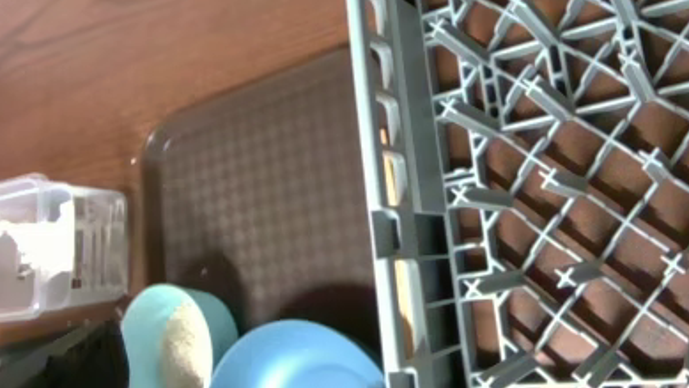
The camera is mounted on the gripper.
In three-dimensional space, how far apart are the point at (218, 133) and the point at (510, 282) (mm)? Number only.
328
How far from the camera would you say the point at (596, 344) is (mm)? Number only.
354
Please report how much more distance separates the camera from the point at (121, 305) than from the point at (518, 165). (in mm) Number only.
240
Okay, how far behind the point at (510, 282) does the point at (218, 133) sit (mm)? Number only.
197
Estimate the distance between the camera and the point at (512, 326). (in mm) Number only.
394
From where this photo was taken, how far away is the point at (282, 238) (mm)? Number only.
521
